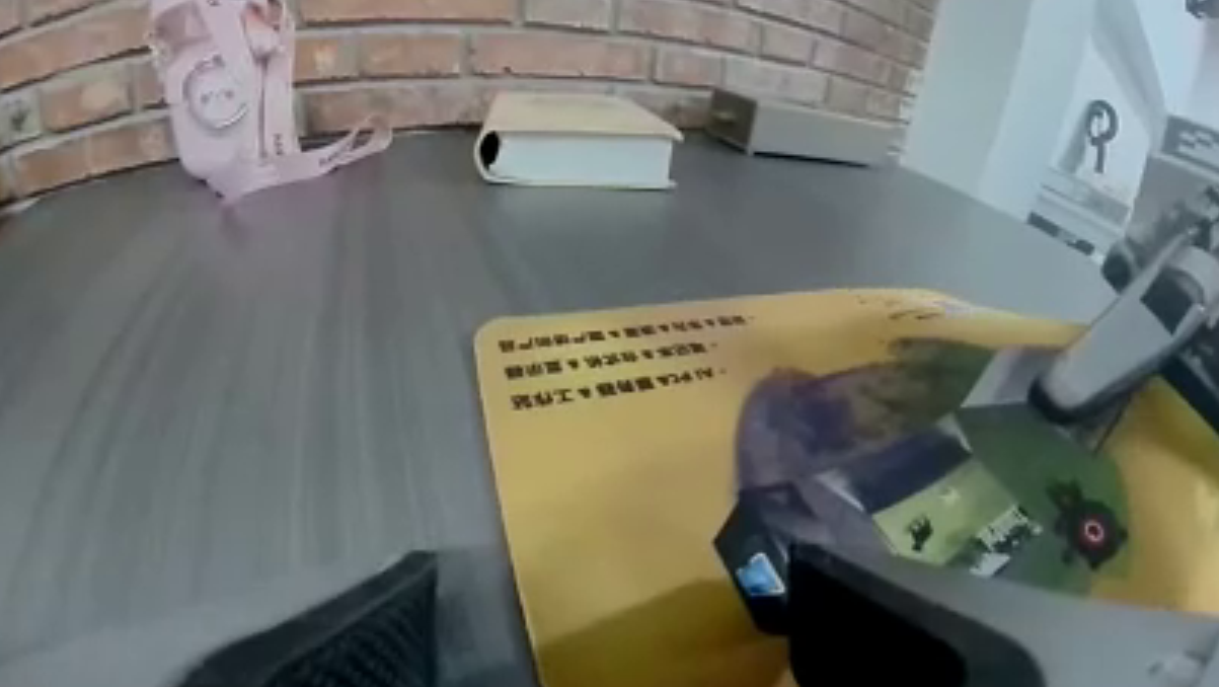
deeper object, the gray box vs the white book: The gray box
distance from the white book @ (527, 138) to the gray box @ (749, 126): 12.5 inches
